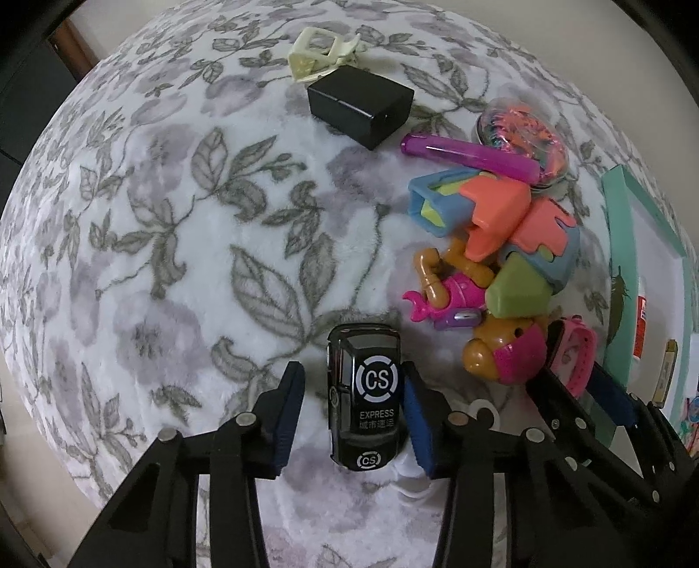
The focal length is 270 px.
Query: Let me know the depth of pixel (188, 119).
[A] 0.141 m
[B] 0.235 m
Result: A
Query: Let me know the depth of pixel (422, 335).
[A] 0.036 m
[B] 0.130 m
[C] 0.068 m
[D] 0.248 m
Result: B
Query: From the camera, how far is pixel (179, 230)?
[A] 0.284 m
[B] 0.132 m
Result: B
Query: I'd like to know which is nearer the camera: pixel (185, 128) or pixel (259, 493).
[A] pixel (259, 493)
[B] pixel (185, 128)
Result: A
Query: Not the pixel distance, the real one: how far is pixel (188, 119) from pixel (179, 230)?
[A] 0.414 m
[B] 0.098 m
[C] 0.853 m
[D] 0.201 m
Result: B
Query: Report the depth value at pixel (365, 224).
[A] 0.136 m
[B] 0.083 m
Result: A
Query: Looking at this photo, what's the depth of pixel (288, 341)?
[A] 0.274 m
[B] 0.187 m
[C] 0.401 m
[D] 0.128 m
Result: D
